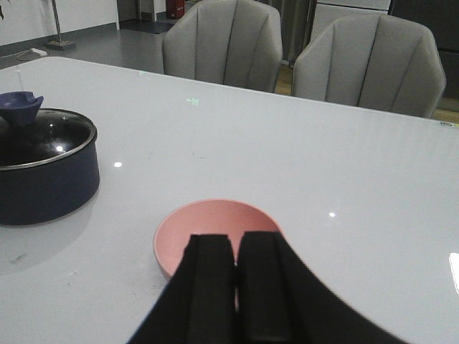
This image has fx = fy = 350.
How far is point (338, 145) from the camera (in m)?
0.70
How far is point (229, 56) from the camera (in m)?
1.39
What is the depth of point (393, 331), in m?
0.35
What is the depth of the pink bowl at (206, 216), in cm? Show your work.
Physical size ≈ 13.8 cm
Opposite edges: (153, 248), (268, 215)
Apparent size = √((268 - 153)² + (248 - 215)²) = 120 px
Distance = focal length × physical size / apparent size = 350 × 13.8 / 120 = 40.2 cm
